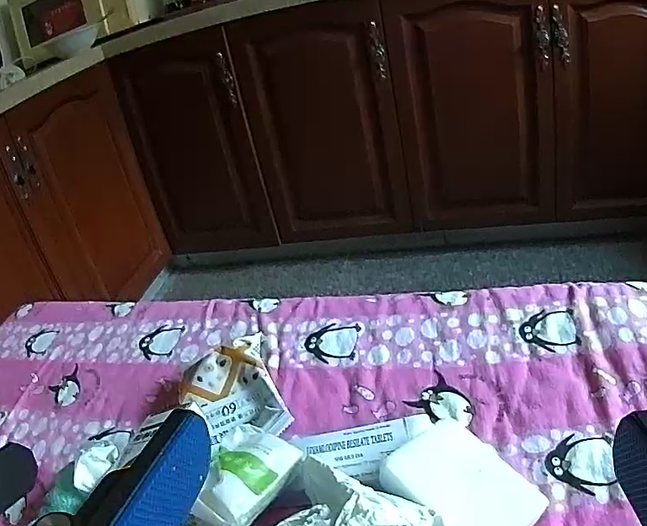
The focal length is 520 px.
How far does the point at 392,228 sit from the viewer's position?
1.46 m

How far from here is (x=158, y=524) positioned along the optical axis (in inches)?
3.61

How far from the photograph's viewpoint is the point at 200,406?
40.1cm

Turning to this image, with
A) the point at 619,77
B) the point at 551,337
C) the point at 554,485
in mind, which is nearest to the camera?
the point at 554,485

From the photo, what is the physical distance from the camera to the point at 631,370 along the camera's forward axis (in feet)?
1.12

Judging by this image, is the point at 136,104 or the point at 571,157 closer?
the point at 571,157

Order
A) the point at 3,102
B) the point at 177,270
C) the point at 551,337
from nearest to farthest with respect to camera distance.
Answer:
the point at 551,337 → the point at 3,102 → the point at 177,270

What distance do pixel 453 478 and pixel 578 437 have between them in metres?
0.11

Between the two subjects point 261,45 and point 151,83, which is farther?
point 151,83

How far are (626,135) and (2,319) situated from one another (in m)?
1.56

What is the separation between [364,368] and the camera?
427mm

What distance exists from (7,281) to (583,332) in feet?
3.66

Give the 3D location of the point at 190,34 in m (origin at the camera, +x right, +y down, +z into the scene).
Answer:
(-0.365, -0.595, 1.250)

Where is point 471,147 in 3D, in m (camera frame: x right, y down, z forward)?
(0.374, -0.300, 1.278)

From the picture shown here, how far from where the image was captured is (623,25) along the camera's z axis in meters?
1.00

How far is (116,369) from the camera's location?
501mm

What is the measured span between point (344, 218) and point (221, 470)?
3.974 ft

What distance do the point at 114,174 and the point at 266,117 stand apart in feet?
1.54

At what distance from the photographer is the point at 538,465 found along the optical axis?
0.30 m

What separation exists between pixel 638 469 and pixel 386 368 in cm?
33.8

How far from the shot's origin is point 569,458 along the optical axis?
0.30 meters

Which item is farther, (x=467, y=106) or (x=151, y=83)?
(x=151, y=83)

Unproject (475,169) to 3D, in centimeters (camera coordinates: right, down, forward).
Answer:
(39.5, -24.9, 131.3)
